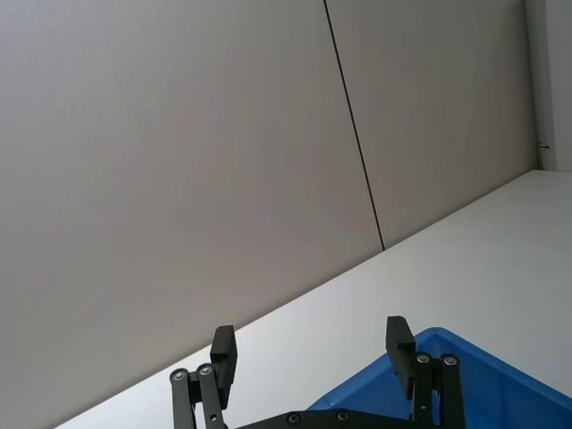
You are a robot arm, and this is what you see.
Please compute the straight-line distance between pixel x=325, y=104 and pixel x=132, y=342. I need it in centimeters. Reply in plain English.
distance from pixel x=325, y=104 to pixel x=132, y=342 is roughly 43.7 centimetres

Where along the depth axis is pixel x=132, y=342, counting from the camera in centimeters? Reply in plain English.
Relative to the camera, pixel x=132, y=342 sits at a depth of 49.5 centimetres.

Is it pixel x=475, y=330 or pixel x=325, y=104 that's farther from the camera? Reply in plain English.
Given pixel x=475, y=330 and pixel x=325, y=104, the farther one from the lens is pixel x=325, y=104.

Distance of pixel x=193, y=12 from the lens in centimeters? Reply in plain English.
From the lens, pixel x=193, y=12 is about 46.8 centimetres away.

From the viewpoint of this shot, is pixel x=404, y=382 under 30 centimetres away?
yes

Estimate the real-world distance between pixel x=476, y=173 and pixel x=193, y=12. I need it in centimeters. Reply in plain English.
Going straight from pixel x=476, y=173 to pixel x=193, y=12 covers 59.2 centimetres.

